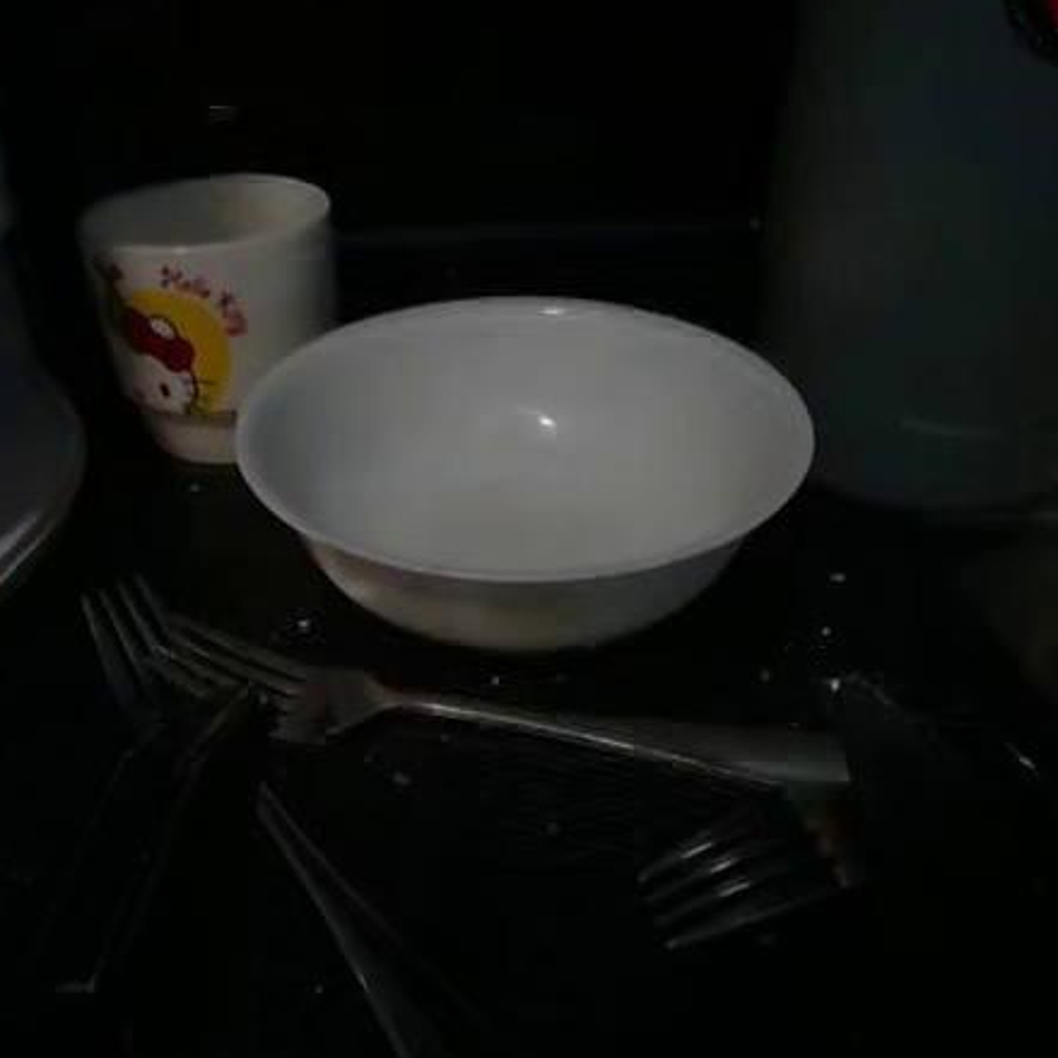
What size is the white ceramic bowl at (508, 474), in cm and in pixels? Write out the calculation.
Physical size ≈ 14.1 cm
Endpoints: (244, 474), (803, 474)
Size in the image = 803 - 244 = 559 px
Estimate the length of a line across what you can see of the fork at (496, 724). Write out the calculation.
Physical size ≈ 17.0 cm
Endpoints: (133, 641), (772, 787)
Size in the image = √((772 - 133)² + (787 - 641)²) = 655 px
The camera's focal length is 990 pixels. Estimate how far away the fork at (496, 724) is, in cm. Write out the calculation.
Depth = focal length × physical size / size in the image = 990 × 17.0 / 655 = 25.7 cm
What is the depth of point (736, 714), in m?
0.248
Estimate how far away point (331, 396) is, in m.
0.303
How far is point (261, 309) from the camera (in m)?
0.314
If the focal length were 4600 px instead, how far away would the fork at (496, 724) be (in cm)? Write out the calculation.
Depth = focal length × physical size / size in the image = 4600 × 17.0 / 655 = 119.4 cm
